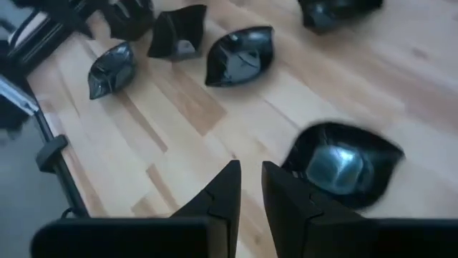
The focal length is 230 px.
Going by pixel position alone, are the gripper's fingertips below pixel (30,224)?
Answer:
No.
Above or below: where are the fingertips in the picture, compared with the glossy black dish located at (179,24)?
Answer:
The fingertips appear below the glossy black dish located at (179,24) in the picture.
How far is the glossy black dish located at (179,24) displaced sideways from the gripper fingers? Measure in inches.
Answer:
I need to move sideways to line up with the glossy black dish located at (179,24), and the move is 3.4 in to the left.
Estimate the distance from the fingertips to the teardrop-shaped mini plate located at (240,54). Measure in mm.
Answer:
Measured from the fingertips, the teardrop-shaped mini plate located at (240,54) is 220 mm away.
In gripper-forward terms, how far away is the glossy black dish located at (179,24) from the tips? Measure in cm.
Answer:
Looking down the gripper's axis, the fingertips are behind the glossy black dish located at (179,24) by 29.3 cm.
